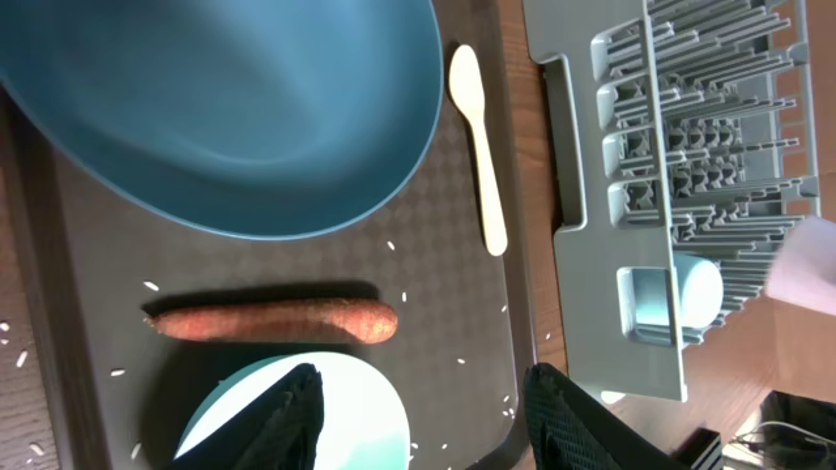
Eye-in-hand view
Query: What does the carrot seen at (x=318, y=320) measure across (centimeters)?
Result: 2.0 cm.
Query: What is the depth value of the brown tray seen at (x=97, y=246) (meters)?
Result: 0.190 m.
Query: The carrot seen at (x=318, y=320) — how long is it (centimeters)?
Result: 13.0 cm.
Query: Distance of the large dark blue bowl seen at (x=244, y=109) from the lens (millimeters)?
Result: 229 mm.
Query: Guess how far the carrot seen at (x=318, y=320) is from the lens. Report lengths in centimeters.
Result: 23.3 cm.
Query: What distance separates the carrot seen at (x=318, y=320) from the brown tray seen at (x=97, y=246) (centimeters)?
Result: 10.8 cm.
